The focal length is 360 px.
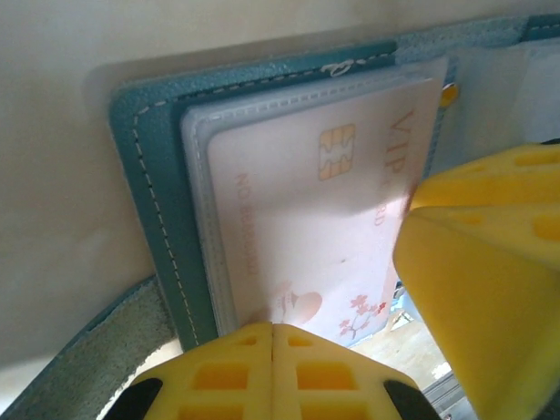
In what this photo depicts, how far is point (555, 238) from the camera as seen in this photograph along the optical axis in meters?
0.062

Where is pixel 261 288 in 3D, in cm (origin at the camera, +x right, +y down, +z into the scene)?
(-0.4, 1.9, 8.6)

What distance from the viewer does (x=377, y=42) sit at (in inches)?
2.98

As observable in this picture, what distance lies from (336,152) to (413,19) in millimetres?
35

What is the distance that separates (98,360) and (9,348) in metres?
0.018

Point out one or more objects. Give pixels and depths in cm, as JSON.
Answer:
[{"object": "pinkish-white credit card", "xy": [303, 217], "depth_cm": 8.2}, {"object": "pale bench", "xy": [39, 171], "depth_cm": 5.8}, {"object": "card holder", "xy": [148, 171], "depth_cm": 6.4}]

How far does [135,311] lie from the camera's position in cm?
7.6

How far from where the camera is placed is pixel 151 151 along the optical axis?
0.204 feet

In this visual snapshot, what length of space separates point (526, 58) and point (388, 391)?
9.3 centimetres

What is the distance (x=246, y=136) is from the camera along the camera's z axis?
2.55 inches

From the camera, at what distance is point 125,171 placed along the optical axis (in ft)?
0.208

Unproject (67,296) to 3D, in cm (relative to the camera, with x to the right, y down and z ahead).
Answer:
(-4.4, 1.8, 7.2)

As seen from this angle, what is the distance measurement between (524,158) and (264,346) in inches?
3.06

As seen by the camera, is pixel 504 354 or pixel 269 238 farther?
pixel 269 238

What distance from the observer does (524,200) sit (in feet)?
0.267

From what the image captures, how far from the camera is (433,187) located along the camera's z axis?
0.092m
